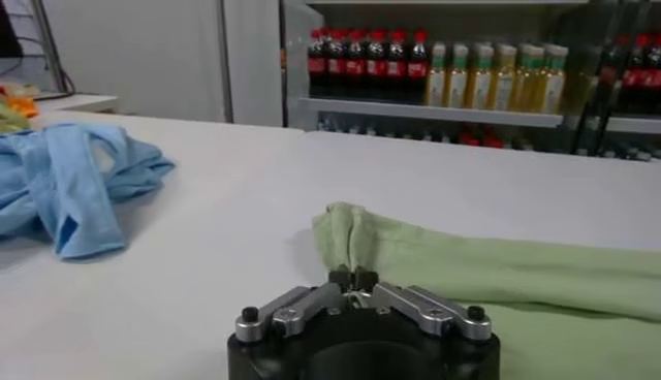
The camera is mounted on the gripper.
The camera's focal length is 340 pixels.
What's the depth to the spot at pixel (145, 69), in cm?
approx. 214.0cm
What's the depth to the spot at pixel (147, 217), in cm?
approx. 30.9cm
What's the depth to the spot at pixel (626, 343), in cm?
approx. 21.0cm
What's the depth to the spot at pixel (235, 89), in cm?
approx. 201.5cm
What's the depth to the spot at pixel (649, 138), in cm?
approx. 123.9cm
